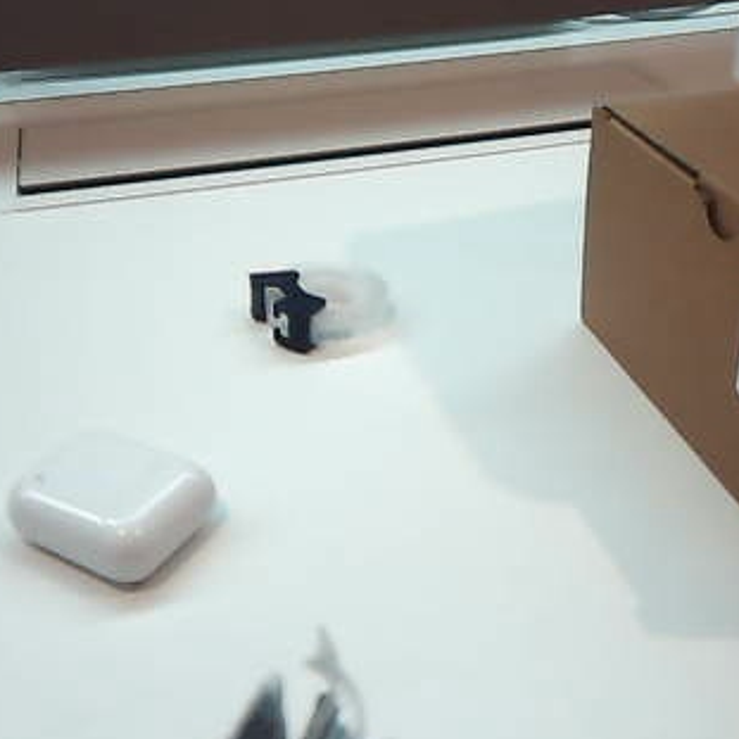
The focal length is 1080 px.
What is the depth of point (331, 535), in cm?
32.4
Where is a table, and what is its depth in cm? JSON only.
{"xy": [576, 728], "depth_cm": 26.7}
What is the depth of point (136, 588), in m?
0.31
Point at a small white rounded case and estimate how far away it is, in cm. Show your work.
Location: (110, 504)
Edges: (35, 468), (194, 543)
Apparent size = sqrt((194 - 35)**2 + (543 - 468)**2) = 176 px
Actual size ~ 5.3 cm
Depth = focal length * actual size / apparent size = 1080 * 5.3 / 176 = 32.5 cm
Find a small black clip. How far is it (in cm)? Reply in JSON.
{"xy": [293, 307], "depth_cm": 40.7}
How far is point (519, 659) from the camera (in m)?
0.28
